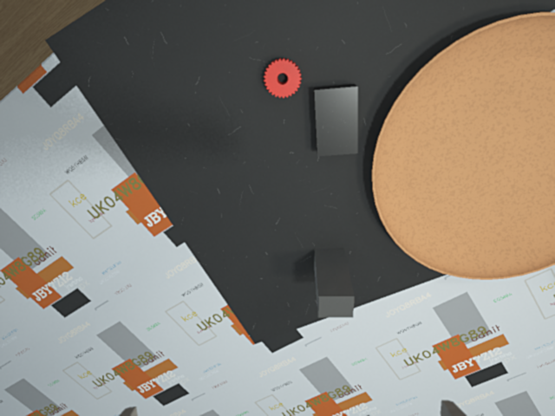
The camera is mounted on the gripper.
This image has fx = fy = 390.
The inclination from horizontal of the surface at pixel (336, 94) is 0 deg.
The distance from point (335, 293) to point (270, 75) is 0.219 m.
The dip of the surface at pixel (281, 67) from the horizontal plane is 0 deg.
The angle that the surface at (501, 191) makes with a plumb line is 90 deg.
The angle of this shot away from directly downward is 25 deg.
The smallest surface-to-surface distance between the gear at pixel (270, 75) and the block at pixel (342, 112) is 0.014 m.
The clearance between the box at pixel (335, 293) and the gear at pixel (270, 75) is 0.180 m.
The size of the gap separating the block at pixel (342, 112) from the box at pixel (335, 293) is 0.120 m.
